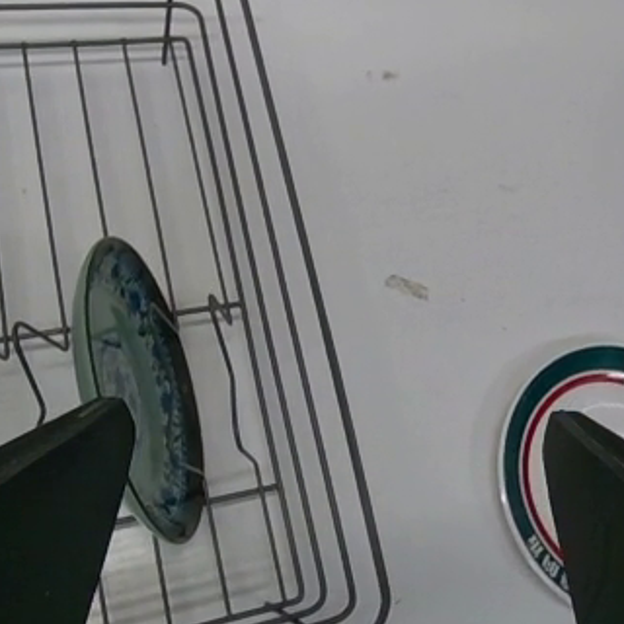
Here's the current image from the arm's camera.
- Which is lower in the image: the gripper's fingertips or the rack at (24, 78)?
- the gripper's fingertips
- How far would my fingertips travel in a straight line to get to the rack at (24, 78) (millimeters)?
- roughly 436 millimeters
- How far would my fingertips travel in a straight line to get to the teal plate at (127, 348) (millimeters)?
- roughly 270 millimeters
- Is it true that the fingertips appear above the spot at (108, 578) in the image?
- yes
